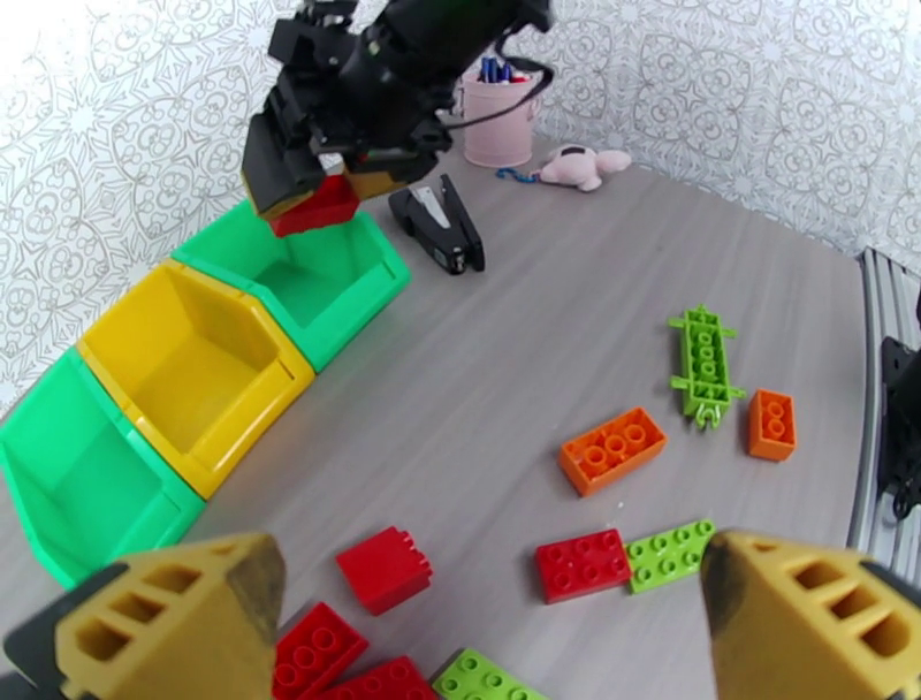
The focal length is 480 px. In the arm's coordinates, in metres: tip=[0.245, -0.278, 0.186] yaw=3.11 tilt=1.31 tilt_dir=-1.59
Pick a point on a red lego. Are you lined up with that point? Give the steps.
Red lego: pixel (385, 570)
Where the gripper would land if it went straight down: (488, 666)
Gap right in the image ≈ -0.054 m
Gap up in the image ≈ 0.048 m
Image right, in the arm's axes = (cos(yaw), sin(yaw)) = (cos(3.11), sin(3.11)) = (-1.000, 0.032)
Image up, in the arm's axes = (-sin(yaw), cos(yaw)) = (-0.032, -1.000)
Move = gap right · image right + gap up · image up = -0.054 · (-1.000, 0.032) + 0.048 · (-0.032, -1.000) = (0.052, -0.050) m
Target = tip + move = (0.245, -0.278) + (0.052, -0.050) = (0.297, -0.328) m
Distance to move = √(0.052² + (-0.050)²) = 0.072 m
Lined up (within 0.02 m)? 0.072 ≥ 0.02, so no
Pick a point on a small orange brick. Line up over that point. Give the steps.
Small orange brick: pixel (771, 421)
Where the gripper would land if it went straight down: (488, 666)
Gap right in the image ≈ 0.203 m
Gap up in the image ≈ 0.138 m
Image right, in the arm's axes = (cos(yaw), sin(yaw)) = (cos(3.11), sin(3.11)) = (-1.000, 0.032)
Image up, in the arm's axes = (-sin(yaw), cos(yaw)) = (-0.032, -1.000)
Move = gap right · image right + gap up · image up = 0.203 · (-1.000, 0.032) + 0.138 · (-0.032, -1.000) = (-0.207, -0.132) m
Target = tip + move = (0.245, -0.278) + (-0.207, -0.132) = (0.038, -0.410) m
Distance to move = √((-0.207)² + (-0.132)²) = 0.246 m
Lined up to begin with (within 0.02 m)? 0.246 ≥ 0.02, so no
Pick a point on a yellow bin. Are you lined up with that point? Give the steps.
Yellow bin: pixel (190, 356)
Where the gripper would land if it went straight down: (488, 666)
Gap right in the image ≈ -0.263 m
Gap up in the image ≈ 0.224 m
Image right, in the arm's axes = (cos(yaw), sin(yaw)) = (cos(3.11), sin(3.11)) = (-1.000, 0.032)
Image up, in the arm's axes = (-sin(yaw), cos(yaw)) = (-0.032, -1.000)
Move = gap right · image right + gap up · image up = -0.263 · (-1.000, 0.032) + 0.224 · (-0.032, -1.000) = (0.256, -0.232) m
Target = tip + move = (0.245, -0.278) + (0.256, -0.232) = (0.501, -0.510) m
Distance to move = √(0.256² + (-0.232)²) = 0.345 m
Lined up (within 0.02 m)? 0.345 ≥ 0.02, so no
